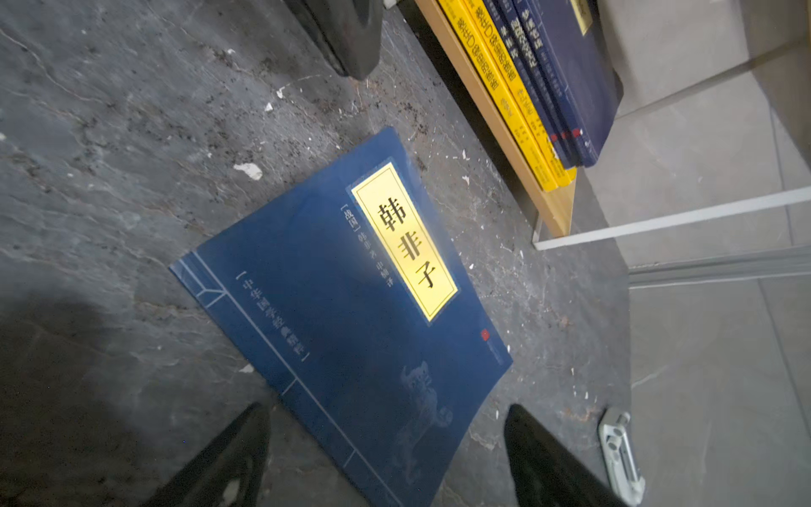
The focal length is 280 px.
The span of the blue book at (333, 286) from edge to edge is 14 centimeters.
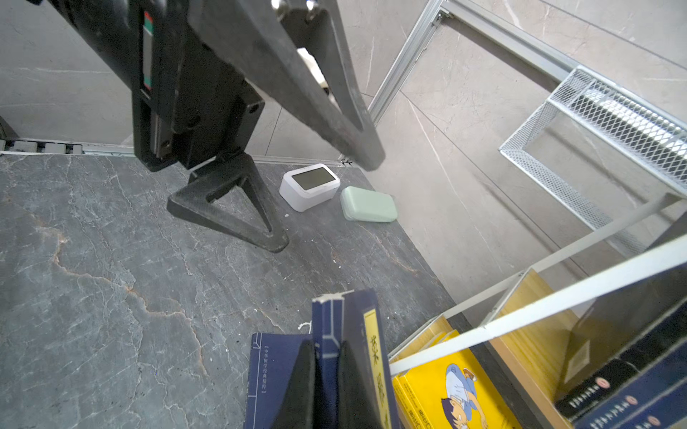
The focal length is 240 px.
The span of the pale green case from edge to edge is 8 centimeters.
